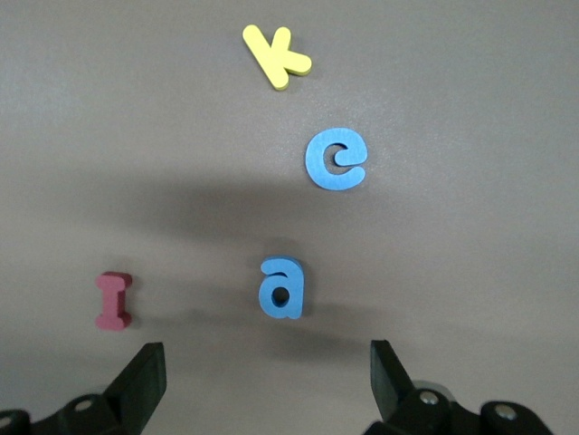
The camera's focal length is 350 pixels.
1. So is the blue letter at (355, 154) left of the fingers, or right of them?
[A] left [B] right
[B]
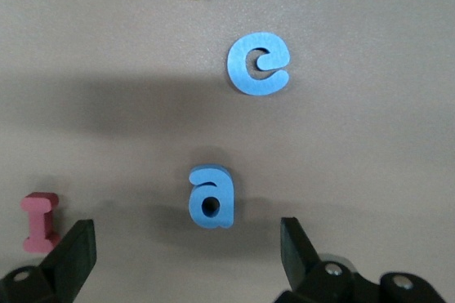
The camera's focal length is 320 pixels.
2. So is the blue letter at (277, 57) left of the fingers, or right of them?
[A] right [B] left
[A]
